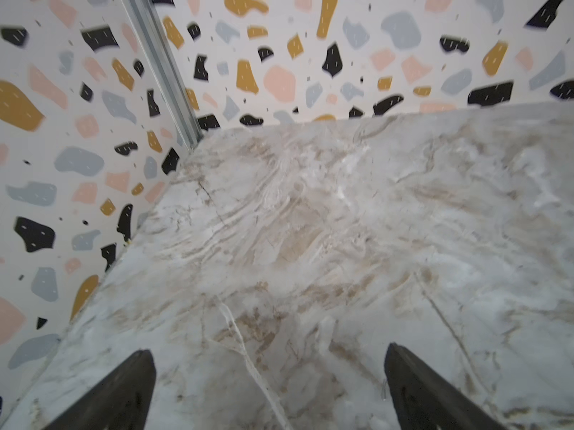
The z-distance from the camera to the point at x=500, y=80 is 15 inches.
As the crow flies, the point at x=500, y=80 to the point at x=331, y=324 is 17 inches.
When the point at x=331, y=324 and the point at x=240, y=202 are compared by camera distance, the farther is the point at x=240, y=202.
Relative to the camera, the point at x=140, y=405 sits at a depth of 3 inches.
